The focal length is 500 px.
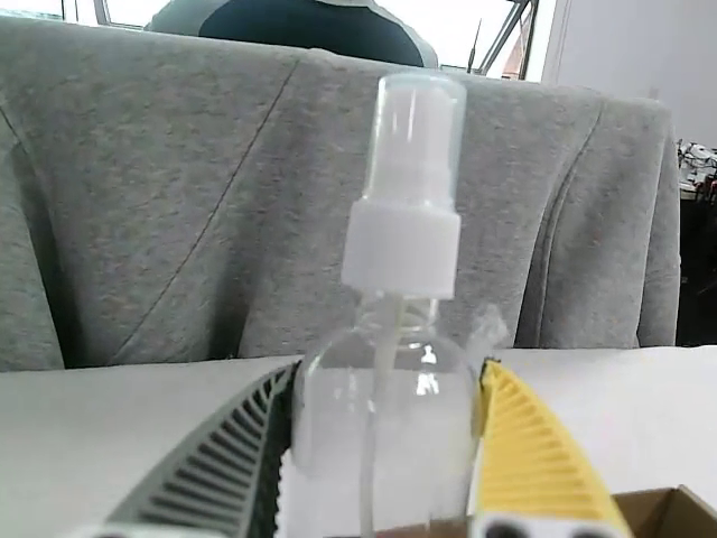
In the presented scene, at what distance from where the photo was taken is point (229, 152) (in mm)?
298

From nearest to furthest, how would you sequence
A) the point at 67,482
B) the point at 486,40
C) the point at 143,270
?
1. the point at 67,482
2. the point at 143,270
3. the point at 486,40

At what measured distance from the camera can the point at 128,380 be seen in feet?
1.041

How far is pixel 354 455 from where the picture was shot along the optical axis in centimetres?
10.3

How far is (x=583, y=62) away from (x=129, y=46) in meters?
2.274

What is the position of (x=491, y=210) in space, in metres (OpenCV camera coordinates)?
(0.089, -0.041, 0.344)

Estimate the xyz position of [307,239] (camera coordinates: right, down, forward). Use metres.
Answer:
(-0.034, -0.020, 0.328)

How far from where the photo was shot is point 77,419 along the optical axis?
27.8 centimetres

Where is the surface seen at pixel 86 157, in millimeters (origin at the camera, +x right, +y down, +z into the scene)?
(-149, -62, 278)

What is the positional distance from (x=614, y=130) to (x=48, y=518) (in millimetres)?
400

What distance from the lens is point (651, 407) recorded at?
0.334 metres

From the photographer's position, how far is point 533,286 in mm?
398

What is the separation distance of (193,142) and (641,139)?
12.23 inches

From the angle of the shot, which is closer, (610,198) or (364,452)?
(364,452)

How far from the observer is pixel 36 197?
0.914 ft

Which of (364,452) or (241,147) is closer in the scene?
(364,452)

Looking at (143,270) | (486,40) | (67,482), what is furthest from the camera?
(486,40)

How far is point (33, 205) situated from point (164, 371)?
12.5 centimetres

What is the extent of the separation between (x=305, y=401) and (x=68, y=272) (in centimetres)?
26.0

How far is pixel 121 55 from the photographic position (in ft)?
0.874

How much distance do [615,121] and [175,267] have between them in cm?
31.6

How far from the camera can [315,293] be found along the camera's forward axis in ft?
1.127

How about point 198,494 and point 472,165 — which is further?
point 472,165
